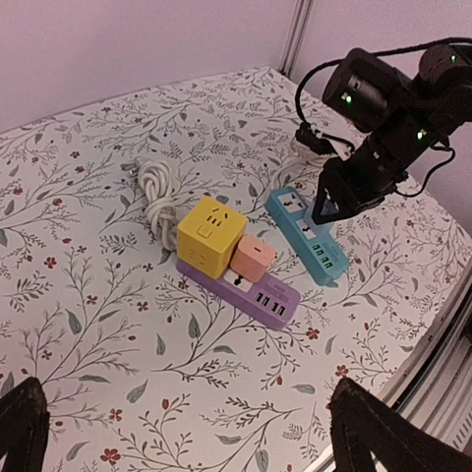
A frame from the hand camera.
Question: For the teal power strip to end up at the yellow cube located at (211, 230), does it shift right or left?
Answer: left

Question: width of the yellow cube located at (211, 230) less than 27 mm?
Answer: Nope.

